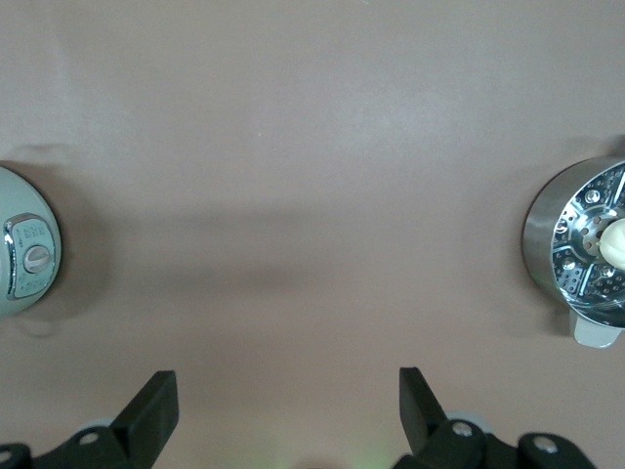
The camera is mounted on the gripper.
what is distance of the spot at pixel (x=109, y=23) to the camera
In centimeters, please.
approx. 54.3 cm

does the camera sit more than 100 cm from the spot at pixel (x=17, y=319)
no

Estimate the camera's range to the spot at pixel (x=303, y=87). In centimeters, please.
approx. 54.9 cm

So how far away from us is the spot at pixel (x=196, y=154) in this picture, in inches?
approx. 22.7 in

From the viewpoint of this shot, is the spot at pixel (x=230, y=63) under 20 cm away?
no

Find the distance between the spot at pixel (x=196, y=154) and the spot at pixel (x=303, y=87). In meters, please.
approx. 0.190 m

